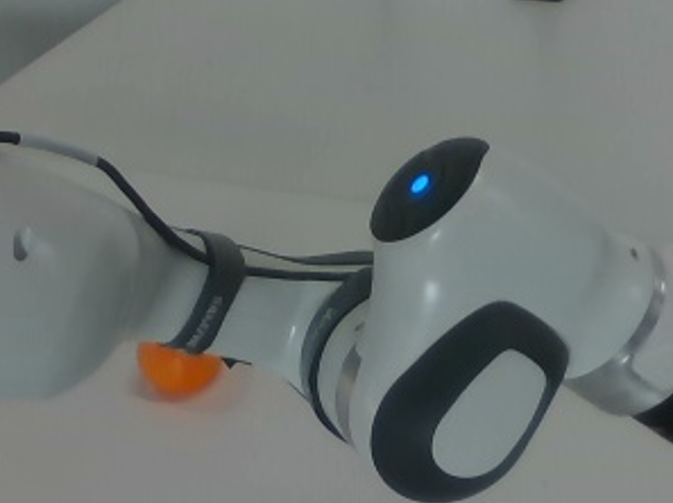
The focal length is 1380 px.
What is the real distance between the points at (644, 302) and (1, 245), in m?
0.330
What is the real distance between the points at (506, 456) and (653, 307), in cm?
11.0
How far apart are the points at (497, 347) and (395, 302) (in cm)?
5.4
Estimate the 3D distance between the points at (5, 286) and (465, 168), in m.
0.227
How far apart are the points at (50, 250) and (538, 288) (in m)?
0.240
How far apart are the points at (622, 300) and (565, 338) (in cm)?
3.6
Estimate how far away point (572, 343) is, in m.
0.697
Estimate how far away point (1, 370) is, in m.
0.576
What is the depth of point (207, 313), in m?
0.730
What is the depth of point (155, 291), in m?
0.700
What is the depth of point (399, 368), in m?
0.670
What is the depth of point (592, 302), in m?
0.691
